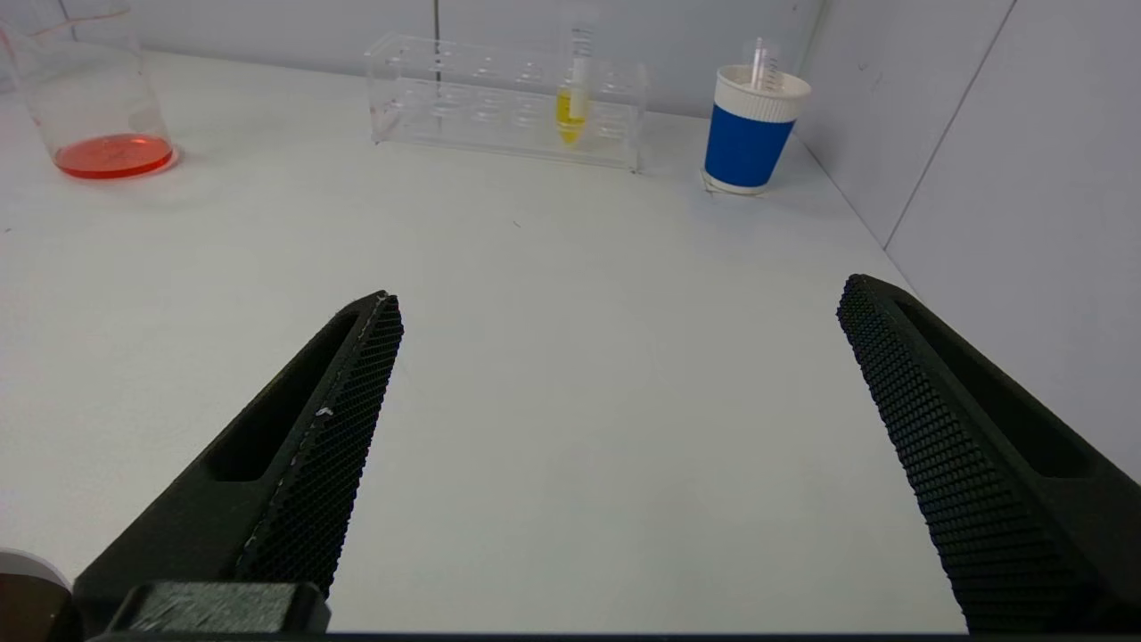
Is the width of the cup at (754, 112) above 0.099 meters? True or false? False
